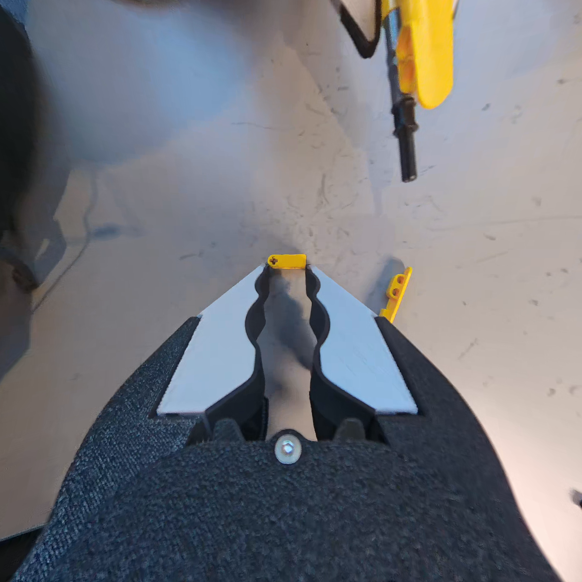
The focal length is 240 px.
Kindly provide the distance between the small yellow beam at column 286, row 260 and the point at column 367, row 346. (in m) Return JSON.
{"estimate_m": 0.082}
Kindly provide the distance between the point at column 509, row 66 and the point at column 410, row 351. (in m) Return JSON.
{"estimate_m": 0.212}
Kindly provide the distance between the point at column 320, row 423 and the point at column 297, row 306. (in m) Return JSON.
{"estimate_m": 0.073}
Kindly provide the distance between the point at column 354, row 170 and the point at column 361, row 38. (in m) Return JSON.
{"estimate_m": 0.083}
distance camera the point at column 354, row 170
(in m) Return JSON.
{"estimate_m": 0.159}
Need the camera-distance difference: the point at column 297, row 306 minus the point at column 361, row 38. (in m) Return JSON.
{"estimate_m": 0.077}
